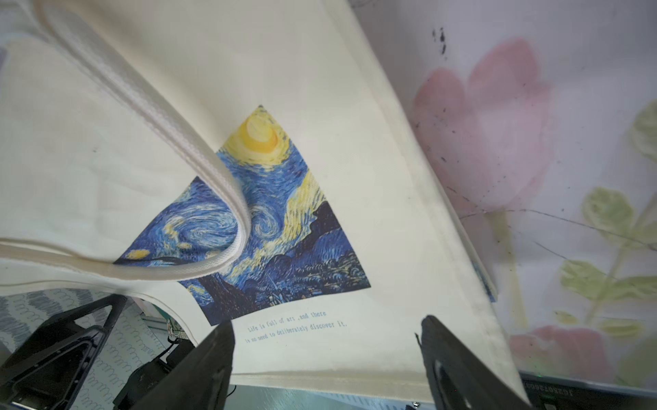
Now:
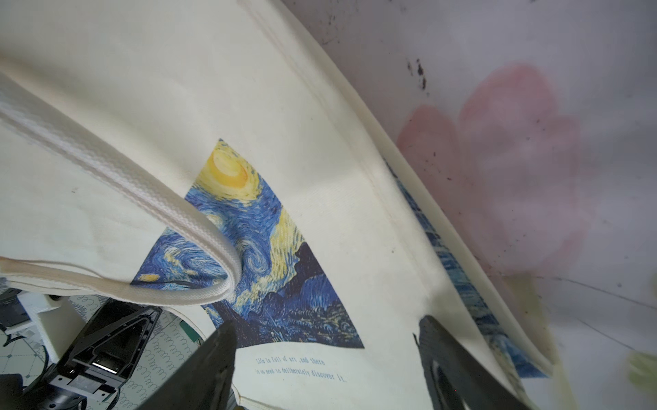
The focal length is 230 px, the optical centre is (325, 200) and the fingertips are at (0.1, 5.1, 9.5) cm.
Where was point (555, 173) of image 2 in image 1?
[532, 125]
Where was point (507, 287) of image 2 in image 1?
[486, 222]
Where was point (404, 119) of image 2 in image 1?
[424, 79]
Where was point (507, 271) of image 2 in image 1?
[488, 208]
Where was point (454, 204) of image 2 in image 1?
[455, 154]
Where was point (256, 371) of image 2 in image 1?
[246, 340]
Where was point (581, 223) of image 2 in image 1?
[546, 165]
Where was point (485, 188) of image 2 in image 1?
[480, 139]
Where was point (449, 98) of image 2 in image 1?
[462, 62]
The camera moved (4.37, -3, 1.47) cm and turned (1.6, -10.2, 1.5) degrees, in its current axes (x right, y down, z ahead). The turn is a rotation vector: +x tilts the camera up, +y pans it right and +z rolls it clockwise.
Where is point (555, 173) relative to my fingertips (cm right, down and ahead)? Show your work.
Same point in image 1: (532, 125)
Lens distortion: small, but non-square pixels can throw off triangulation
Depth by eye ≈ 9.7 cm
Right of the camera = (x − centre x) × depth / focal length = (555 − 325) × 9.7 / 230 = 9.7 cm
Down from the camera = (y − centre y) × depth / focal length = (173 − 200) × 9.7 / 230 = -1.1 cm
Offset = (right, down, depth) − fingertips = (9.7, -1.1, 9.7) − (0.1, 5.1, 9.5) = (9.6, -6.2, 0.2) cm
Between the fingers? no
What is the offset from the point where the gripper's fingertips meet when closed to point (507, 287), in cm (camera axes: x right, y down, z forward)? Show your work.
Same point in image 1: (486, 222)
Lens distortion: small
Without the rotation = (486, 222) rotated by (-1.6, 10.2, -1.5) degrees = (558, 227)
Shift in y = 227 − 287 = -60 px
Pixels from centre = 227 − 200 = 27 px
Depth = (focal length × move down − pixels from centre × move ahead) / shift = (230 × (-3) − 27 × 1.47) / (-60) = (-690 − 39.69) / (-60) = -729.69 / (-60) = 12.2 cm
Right of the camera ≈ 9.7 cm
Down from the camera ≈ 4.3 cm
Offset = (right, down, depth) − fingertips = (9.7, 4.3, 12.2) − (0.1, 5.1, 9.5) = (9.6, -0.8, 2.7) cm
Between the fingers? no
